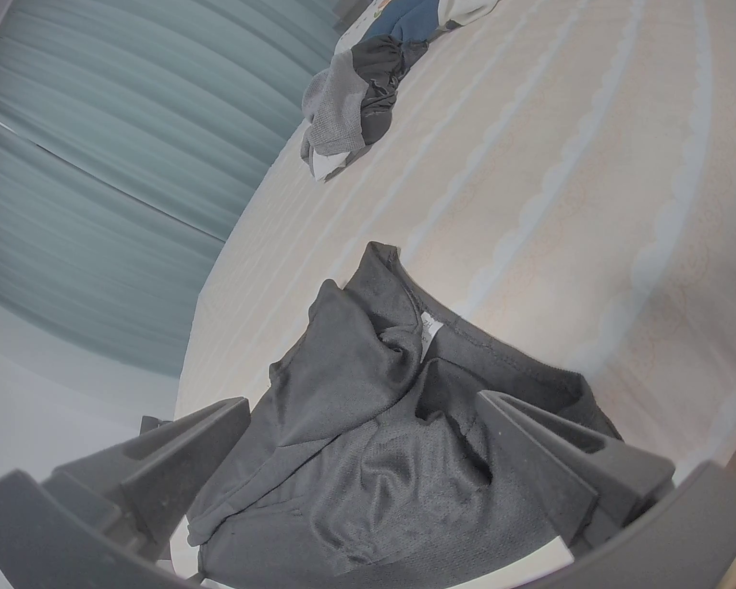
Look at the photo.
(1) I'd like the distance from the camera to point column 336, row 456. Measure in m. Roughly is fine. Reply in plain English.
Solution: Looking through the camera, point column 336, row 456 is about 0.17 metres away.
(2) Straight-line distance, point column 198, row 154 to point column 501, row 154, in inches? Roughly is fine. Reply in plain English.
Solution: The 3D distance between point column 198, row 154 and point column 501, row 154 comes to 64 inches.
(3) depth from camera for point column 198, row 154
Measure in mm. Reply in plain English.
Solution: Relative to the camera, point column 198, row 154 sits at a depth of 1132 millimetres.
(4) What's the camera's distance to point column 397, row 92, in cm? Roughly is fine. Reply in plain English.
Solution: Relative to the camera, point column 397, row 92 sits at a depth of 35 centimetres.
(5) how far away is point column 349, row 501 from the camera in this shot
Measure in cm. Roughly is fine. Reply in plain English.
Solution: In this image, the depth of point column 349, row 501 is roughly 14 centimetres.
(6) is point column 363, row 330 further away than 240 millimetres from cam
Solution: Nope.
